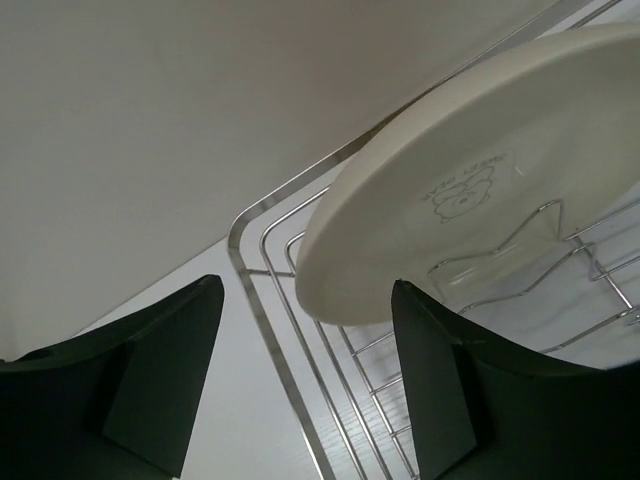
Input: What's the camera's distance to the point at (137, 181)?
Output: It's about 26.0 cm away.
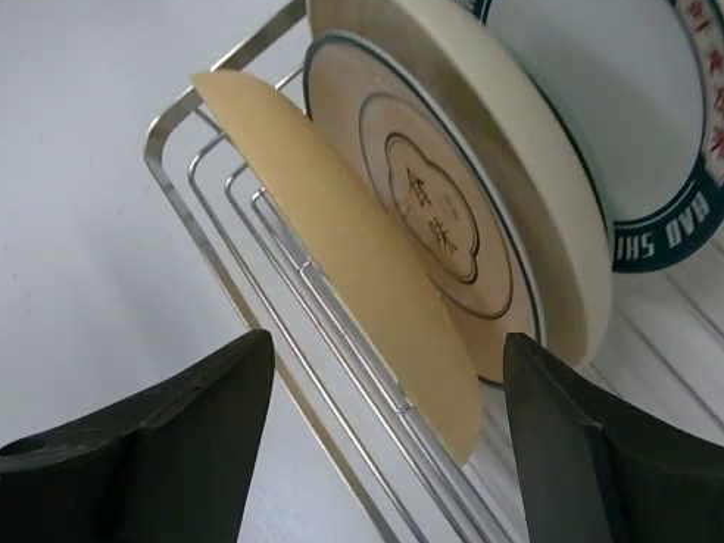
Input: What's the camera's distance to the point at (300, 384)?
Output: It's about 37.2 cm away.
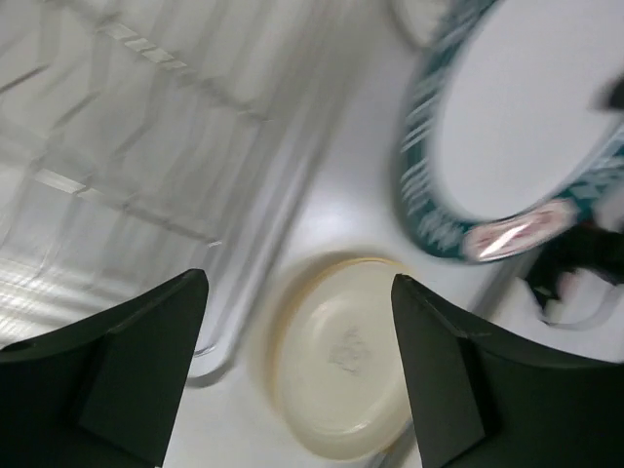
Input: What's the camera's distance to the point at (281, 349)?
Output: It's about 34.1 cm away.
